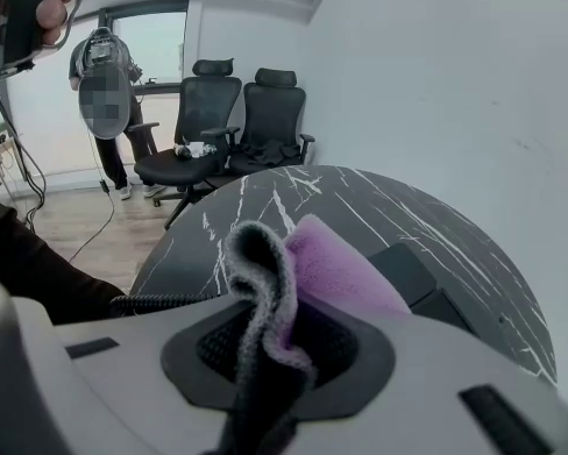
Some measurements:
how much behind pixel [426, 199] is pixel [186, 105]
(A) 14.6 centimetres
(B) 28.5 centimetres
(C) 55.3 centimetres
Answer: C
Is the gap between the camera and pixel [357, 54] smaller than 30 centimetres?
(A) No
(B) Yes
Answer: A
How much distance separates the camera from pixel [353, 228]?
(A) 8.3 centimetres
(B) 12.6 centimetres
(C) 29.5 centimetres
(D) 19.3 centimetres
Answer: C
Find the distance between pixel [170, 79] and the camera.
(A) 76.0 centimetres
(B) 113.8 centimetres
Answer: B
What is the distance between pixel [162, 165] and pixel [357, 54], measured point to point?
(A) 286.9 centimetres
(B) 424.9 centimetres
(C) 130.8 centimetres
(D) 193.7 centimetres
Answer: C
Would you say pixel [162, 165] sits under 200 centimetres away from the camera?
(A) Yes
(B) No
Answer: A
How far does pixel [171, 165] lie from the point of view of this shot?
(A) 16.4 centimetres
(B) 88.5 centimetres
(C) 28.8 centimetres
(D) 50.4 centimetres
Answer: B
